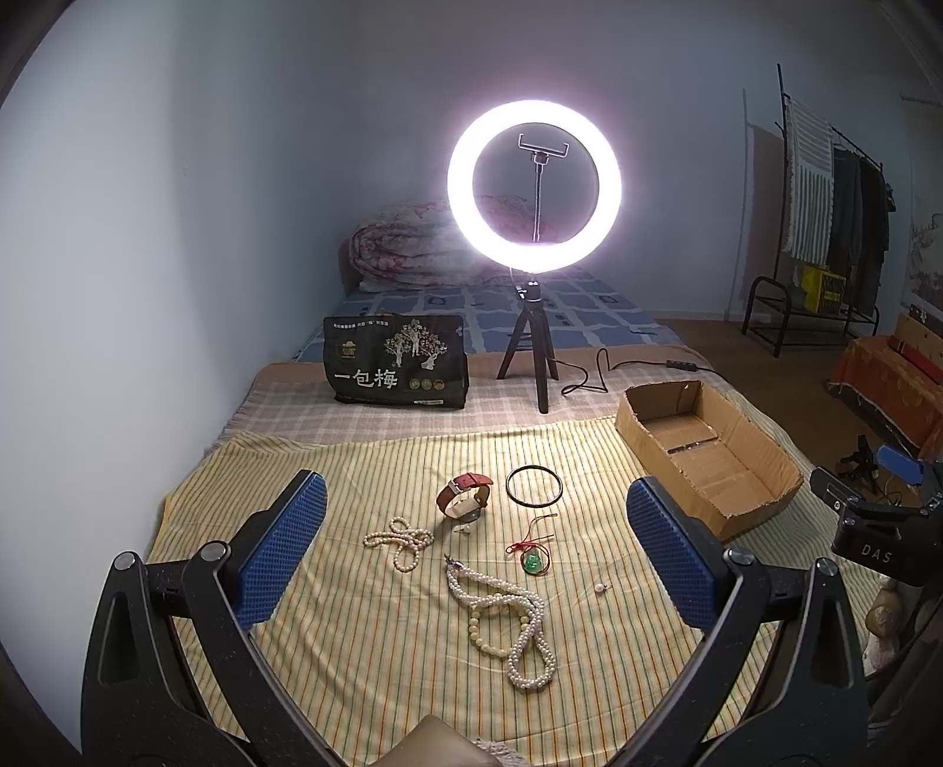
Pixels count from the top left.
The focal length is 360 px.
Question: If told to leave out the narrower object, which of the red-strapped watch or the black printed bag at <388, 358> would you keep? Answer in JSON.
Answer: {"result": "the black printed bag"}

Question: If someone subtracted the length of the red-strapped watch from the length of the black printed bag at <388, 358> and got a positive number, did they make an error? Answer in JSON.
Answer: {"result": "no"}

